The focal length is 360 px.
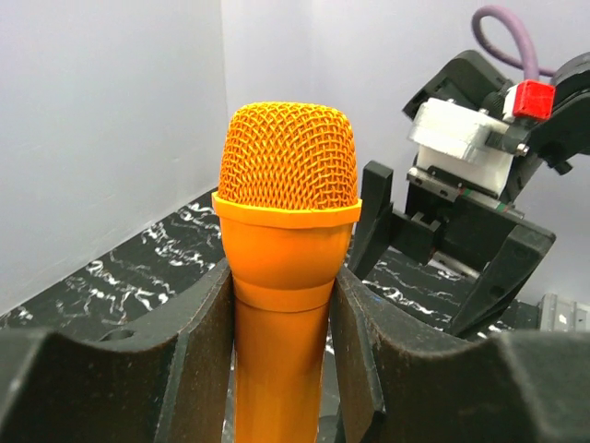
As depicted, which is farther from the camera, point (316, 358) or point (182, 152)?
point (182, 152)

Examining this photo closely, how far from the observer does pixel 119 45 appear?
23.90 inches

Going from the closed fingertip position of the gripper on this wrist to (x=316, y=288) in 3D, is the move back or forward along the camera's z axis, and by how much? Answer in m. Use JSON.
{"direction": "back", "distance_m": 0.036}

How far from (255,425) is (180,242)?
658 mm

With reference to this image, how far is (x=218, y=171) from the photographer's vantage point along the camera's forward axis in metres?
0.93

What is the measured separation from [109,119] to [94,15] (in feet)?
0.53

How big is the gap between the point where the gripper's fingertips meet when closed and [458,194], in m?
0.15

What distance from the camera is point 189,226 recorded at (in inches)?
31.12

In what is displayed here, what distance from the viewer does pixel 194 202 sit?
0.87 metres

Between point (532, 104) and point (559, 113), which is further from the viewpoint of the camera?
point (559, 113)

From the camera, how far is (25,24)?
49.3cm

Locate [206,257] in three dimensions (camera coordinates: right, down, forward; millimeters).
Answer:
(-161, 65, 709)

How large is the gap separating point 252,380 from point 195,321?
5.0 centimetres

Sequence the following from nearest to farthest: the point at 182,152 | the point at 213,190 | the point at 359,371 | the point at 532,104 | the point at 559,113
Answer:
the point at 359,371 < the point at 532,104 < the point at 559,113 < the point at 182,152 < the point at 213,190

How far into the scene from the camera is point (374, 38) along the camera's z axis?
0.59 meters

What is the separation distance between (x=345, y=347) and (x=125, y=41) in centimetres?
68.5

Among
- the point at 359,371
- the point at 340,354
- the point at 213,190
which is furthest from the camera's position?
the point at 213,190

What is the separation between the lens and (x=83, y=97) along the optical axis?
589mm

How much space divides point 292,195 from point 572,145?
23.5 centimetres

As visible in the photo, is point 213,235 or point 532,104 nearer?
point 532,104

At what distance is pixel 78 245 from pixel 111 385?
2.381 feet

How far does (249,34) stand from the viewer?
728mm

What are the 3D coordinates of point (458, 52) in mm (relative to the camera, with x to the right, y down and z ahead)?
(250, -252, 523)

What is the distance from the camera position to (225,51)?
0.78 meters

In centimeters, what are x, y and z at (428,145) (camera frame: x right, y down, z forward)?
(8.1, -4.6, 20.9)

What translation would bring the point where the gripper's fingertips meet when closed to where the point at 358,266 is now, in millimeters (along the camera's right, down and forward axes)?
(58, 15, 142)

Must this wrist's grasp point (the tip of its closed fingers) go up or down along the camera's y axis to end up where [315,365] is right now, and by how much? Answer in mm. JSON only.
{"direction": "down", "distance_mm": 31}
